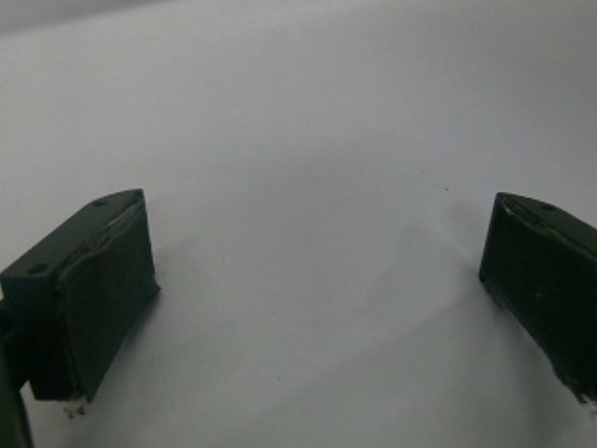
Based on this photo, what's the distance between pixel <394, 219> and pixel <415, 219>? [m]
0.006 m
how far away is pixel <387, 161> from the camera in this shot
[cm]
12.8 cm
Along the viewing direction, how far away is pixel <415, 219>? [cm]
11.6 cm
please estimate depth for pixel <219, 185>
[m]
0.120 m
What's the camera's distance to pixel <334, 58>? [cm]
15.6 cm
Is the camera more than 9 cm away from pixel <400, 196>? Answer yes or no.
yes
